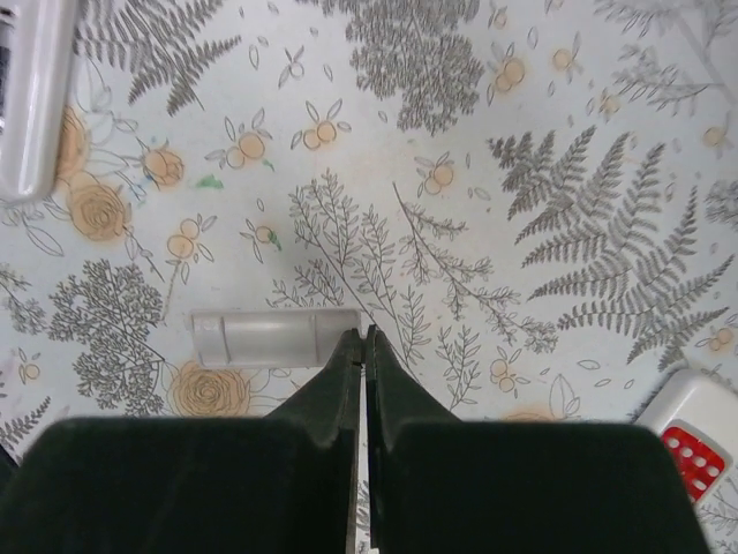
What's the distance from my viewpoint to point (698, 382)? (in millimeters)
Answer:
233 millimeters.
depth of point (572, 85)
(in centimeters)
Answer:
Its depth is about 22.1 centimeters.
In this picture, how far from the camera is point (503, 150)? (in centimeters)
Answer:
Somewhere near 22.4 centimeters.
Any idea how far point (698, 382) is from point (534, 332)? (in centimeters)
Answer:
Just about 8.8 centimeters.
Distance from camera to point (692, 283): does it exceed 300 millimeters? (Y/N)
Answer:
N.
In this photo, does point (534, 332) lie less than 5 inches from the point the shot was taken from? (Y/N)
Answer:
N.
